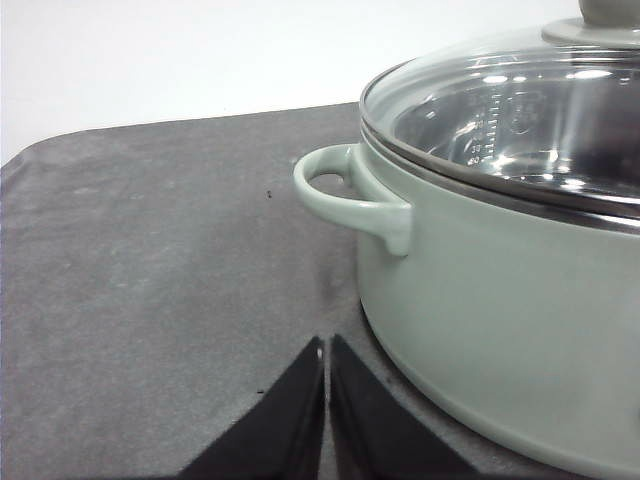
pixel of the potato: potato not found
